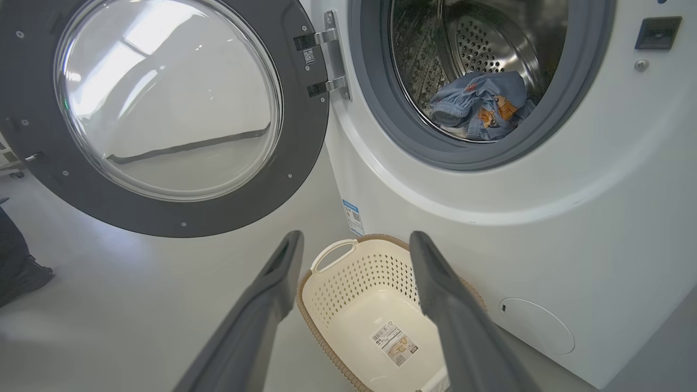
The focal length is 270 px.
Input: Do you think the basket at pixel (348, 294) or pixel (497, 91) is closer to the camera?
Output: pixel (497, 91)
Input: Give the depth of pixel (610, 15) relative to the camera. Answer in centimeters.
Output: 18.3
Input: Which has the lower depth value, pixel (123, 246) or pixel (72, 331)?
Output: pixel (72, 331)
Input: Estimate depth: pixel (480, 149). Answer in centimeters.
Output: 32.0
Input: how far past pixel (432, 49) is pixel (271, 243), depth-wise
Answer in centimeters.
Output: 21.1
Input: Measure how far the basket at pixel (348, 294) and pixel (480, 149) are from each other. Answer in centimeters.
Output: 37.2
